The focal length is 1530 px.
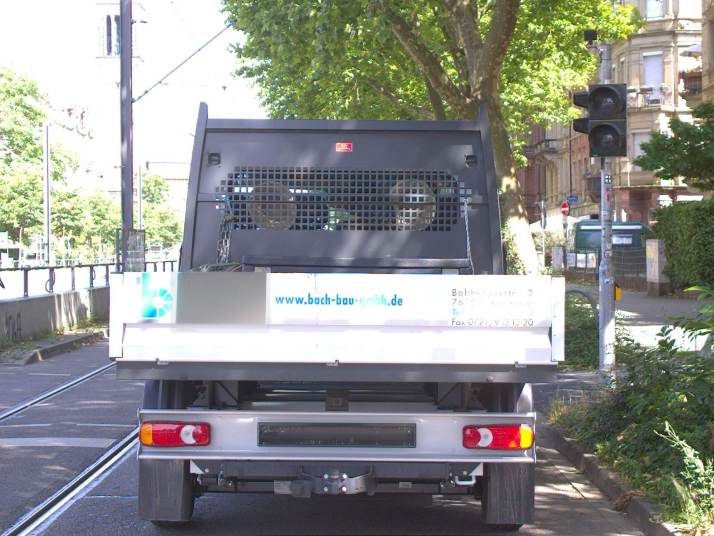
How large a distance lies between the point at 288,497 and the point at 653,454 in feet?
9.55

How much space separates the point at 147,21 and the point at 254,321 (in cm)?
2834

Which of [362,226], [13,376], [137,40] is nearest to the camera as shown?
[362,226]

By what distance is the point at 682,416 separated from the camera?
9.85m

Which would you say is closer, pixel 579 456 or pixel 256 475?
pixel 256 475

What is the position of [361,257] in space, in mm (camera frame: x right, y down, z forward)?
(25, -60, 9216)

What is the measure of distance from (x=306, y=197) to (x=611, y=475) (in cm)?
265

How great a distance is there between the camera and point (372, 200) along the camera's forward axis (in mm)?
9214

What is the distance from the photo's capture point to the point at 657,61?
78.8 meters

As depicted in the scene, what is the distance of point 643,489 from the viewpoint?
356 inches

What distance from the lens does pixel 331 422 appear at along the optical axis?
7.89m

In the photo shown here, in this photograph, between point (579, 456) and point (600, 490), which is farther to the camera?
point (579, 456)

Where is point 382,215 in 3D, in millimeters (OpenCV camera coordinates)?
(150, -312, 9193)

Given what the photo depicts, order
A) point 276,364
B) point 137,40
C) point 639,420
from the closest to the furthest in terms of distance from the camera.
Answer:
point 276,364
point 639,420
point 137,40

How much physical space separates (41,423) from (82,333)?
11.6m

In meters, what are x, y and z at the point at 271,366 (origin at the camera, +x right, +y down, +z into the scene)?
(-0.38, 0.44, 6.84)

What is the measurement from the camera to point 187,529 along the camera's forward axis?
25.0 feet

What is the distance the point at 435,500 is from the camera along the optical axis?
771 cm

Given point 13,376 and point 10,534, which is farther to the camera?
point 13,376

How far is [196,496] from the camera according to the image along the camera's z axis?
7.80m

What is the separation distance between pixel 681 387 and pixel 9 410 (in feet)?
22.3

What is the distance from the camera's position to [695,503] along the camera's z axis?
798cm

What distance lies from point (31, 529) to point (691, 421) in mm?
4163
